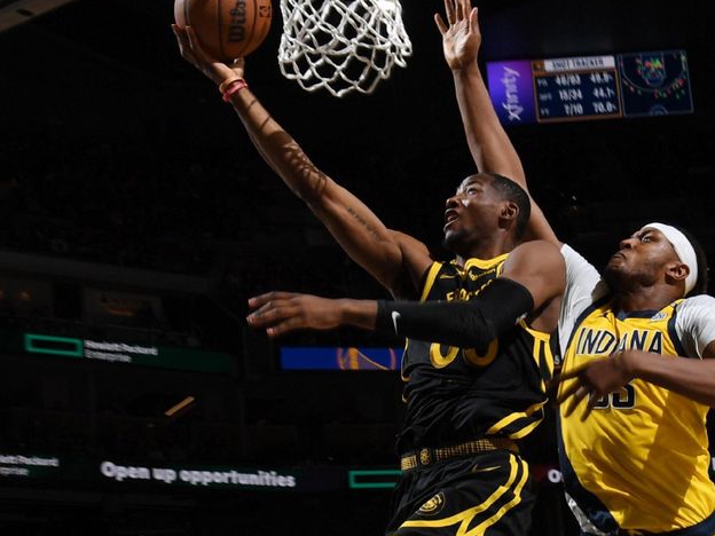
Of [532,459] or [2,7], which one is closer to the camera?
[2,7]

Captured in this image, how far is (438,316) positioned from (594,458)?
1.08 meters

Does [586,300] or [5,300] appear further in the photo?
[5,300]

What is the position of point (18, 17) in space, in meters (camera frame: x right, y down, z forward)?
(-1.20, -0.89, 4.32)

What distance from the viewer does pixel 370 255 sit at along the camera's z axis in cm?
411

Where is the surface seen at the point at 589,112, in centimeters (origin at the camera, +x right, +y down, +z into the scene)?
(386, -258, 2012)

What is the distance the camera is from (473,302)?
3432 mm

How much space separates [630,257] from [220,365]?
1749 cm

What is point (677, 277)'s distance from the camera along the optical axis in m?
4.30

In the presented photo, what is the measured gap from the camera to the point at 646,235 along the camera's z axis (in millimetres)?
4371

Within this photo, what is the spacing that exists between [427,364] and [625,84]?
57.2 ft

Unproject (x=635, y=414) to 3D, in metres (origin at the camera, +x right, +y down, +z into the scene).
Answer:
(0.93, 0.49, 4.04)

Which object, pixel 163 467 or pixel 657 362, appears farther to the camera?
pixel 163 467

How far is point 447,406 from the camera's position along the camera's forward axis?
12.2 ft

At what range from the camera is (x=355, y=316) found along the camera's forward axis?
10.4ft

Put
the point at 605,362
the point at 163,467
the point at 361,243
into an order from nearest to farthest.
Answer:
the point at 605,362
the point at 361,243
the point at 163,467

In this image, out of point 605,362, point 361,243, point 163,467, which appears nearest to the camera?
point 605,362

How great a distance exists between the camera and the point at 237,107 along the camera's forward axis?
4.26 metres

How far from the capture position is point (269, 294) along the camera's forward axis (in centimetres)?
308

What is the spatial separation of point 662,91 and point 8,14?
1738 cm

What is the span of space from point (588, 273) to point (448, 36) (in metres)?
1.19

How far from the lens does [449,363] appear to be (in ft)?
12.4

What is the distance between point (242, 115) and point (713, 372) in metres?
1.81
